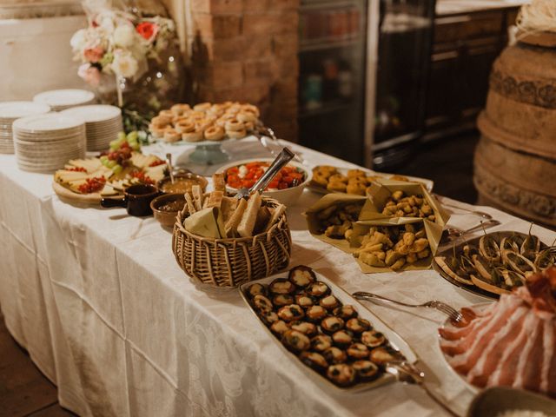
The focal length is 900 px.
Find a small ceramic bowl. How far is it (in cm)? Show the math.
Pixel: (276, 194)
Endpoints: (219, 168), (304, 188)
Apparent size = sqrt((304 - 219)^2 + (188 - 168)^2) = 87 px
True size ≈ 22.4 cm
Depth = focal length * true size / apparent size = 900 * 22.4 / 87 = 231.7 cm
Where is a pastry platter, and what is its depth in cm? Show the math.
Pixel: (320, 335)
Endpoints: (245, 283), (415, 363)
Apparent size = sqrt((415 - 245)^2 + (363 - 283)^2) = 188 px
True size ≈ 35.3 cm
Depth = focal length * true size / apparent size = 900 * 35.3 / 188 = 169.0 cm
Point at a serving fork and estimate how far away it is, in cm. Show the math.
Pixel: (426, 305)
Endpoints: (352, 294), (460, 313)
Apparent size = sqrt((460 - 352)^2 + (313 - 294)^2) = 110 px
True size ≈ 22.1 cm
Depth = focal length * true size / apparent size = 900 * 22.1 / 110 = 180.8 cm
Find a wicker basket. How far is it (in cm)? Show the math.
Pixel: (233, 254)
Endpoints: (175, 257), (291, 248)
Apparent size = sqrt((291 - 175)^2 + (257 - 248)^2) = 116 px
True size ≈ 24.5 cm
Depth = focal length * true size / apparent size = 900 * 24.5 / 116 = 190.1 cm
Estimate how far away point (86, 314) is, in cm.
238.7
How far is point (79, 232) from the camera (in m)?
2.302
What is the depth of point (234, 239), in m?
1.873
